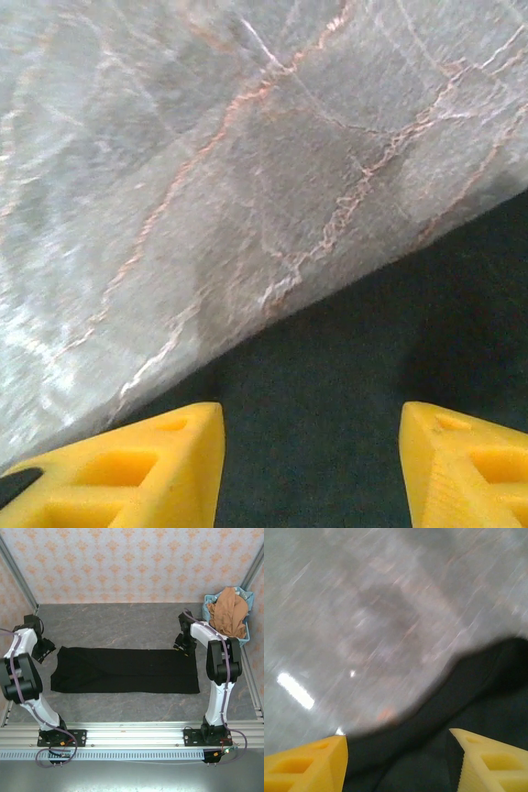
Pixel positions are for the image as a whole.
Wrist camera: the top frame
The image puts the black t-shirt at pixel <416, 352> at a depth of 93 millimeters.
The gripper's vertical error to the black t-shirt at pixel <416, 352>, expressed in its own frame, is 14 millimeters up.
Aligning the TCP with the black t-shirt at pixel <416, 352> requires a shift to the right.
